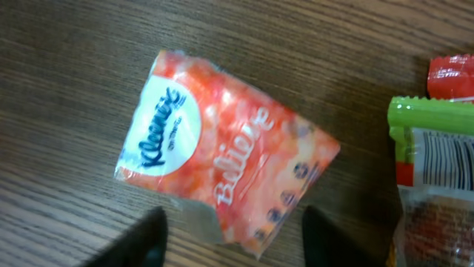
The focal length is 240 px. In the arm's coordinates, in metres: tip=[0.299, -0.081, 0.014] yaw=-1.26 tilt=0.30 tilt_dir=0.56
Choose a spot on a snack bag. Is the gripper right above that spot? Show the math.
Snack bag: at (452, 69)
Where the gripper would land: (240, 190)
Gap right in the image: about 0.089 m
Gap up in the image: about 0.060 m
Image right, in the arm's axes = (cos(yaw), sin(yaw)) = (cos(-1.26), sin(-1.26)) = (0.306, -0.952)
Image up, in the arm's axes = (-sin(yaw), cos(yaw)) = (0.952, 0.306)
Move = gap right * image right + gap up * image up = 0.089 * (0.306, -0.952) + 0.060 * (0.952, 0.306) = (0.084, -0.066) m
Target = tip + move = (0.299, -0.081) + (0.084, -0.066) = (0.383, -0.147) m
Distance to move = sqrt(0.084^2 + (-0.066)^2) = 0.107 m
Lined up (within 0.02 m)? 0.107 >= 0.02, so no
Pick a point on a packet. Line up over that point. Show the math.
Packet: at (432, 125)
Where the gripper would land: (240, 190)
Gap right in the image: about 0.072 m
Gap up in the image: about 0.039 m
Image right, in the arm's axes = (cos(yaw), sin(yaw)) = (cos(-1.26), sin(-1.26)) = (0.306, -0.952)
Image up, in the arm's axes = (-sin(yaw), cos(yaw)) = (0.952, 0.306)
Move = gap right * image right + gap up * image up = 0.072 * (0.306, -0.952) + 0.039 * (0.952, 0.306) = (0.059, -0.057) m
Target = tip + move = (0.299, -0.081) + (0.059, -0.057) = (0.358, -0.138) m
Distance to move = sqrt(0.059^2 + (-0.057)^2) = 0.082 m
Lined up to begin with (within 0.02 m)? 0.082 >= 0.02, so no
